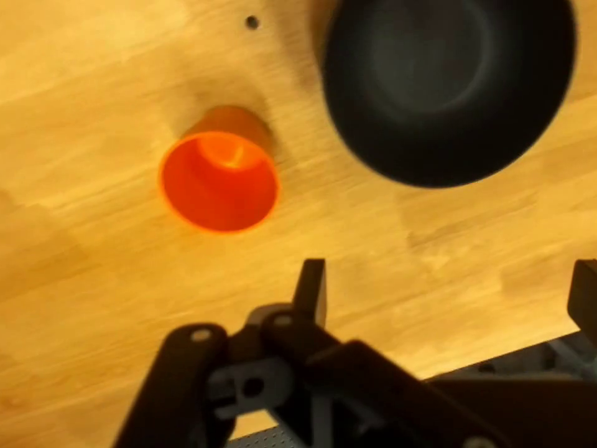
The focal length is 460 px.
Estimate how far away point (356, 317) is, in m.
0.494
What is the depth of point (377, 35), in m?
0.335
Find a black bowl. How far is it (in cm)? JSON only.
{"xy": [448, 69], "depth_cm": 35.6}
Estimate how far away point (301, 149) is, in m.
0.382
